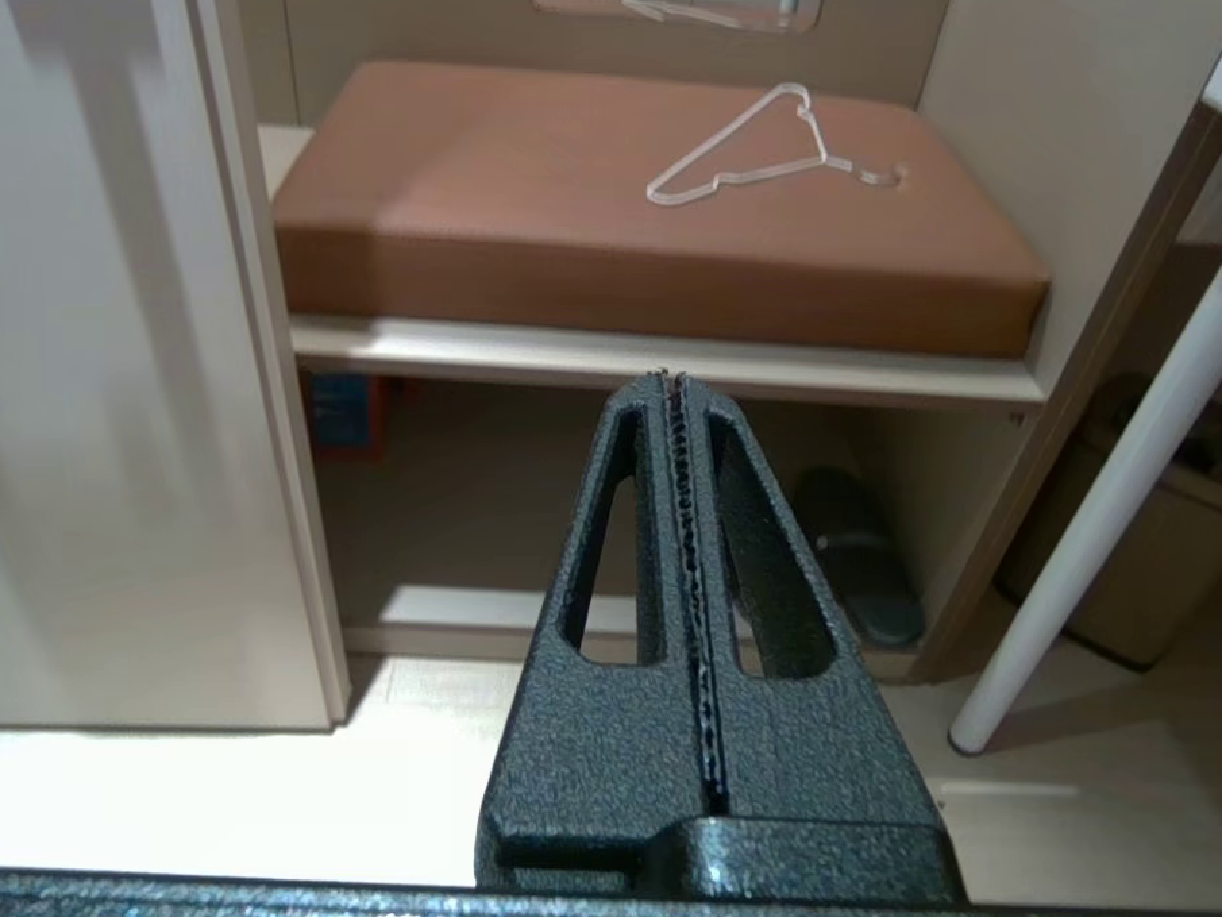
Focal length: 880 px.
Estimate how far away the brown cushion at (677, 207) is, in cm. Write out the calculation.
True size ≈ 66.7 cm
Edges: (284, 182), (1014, 230)
Apparent size = √((1014 - 284)² + (230 - 182)²) = 732 px
Depth = focal length · true size / apparent size = 880 · 66.7 / 732 = 80.2 cm
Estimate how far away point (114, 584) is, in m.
0.771
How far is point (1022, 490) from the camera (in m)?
0.825
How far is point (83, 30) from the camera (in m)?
0.489
